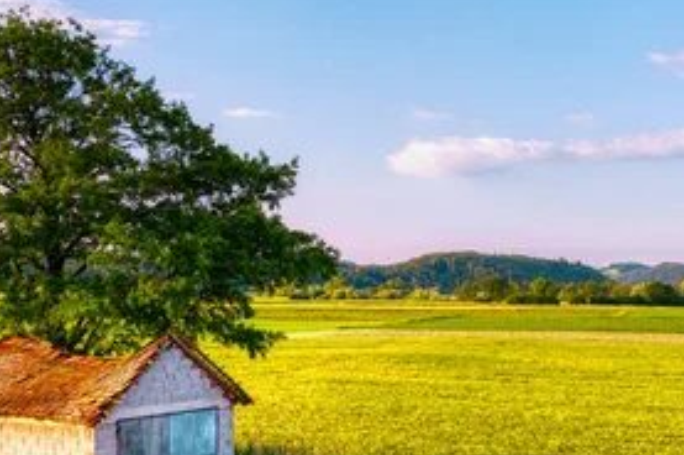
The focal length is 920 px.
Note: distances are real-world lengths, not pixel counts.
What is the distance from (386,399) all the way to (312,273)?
1893cm

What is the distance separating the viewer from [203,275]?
59.8 ft

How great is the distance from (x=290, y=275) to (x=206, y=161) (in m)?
3.40

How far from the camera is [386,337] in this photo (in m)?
79.1

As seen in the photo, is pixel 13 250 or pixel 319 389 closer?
pixel 13 250

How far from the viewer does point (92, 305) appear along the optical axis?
58.3 feet

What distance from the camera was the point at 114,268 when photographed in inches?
730

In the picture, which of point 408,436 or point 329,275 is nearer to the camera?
point 329,275

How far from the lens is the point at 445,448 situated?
2662 cm

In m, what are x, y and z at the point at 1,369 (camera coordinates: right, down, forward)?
(-6.51, 2.73, 17.55)

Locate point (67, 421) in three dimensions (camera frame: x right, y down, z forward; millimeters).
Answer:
(-4485, 3188, 14964)

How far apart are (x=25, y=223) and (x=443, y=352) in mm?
46672

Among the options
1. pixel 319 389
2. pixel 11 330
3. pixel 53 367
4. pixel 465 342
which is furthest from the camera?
pixel 465 342

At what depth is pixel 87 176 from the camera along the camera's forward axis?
65.8ft

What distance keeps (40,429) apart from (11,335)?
4476 mm

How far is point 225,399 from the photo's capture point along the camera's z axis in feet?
57.6

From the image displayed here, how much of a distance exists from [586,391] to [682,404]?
501 centimetres

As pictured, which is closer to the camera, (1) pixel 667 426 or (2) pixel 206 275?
(2) pixel 206 275

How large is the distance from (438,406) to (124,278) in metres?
20.3

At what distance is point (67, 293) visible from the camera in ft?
60.9

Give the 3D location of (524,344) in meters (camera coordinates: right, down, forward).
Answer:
(14.29, 9.22, 70.83)

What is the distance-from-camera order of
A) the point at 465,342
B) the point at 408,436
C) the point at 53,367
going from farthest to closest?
the point at 465,342, the point at 408,436, the point at 53,367

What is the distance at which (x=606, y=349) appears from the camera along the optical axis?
217 ft
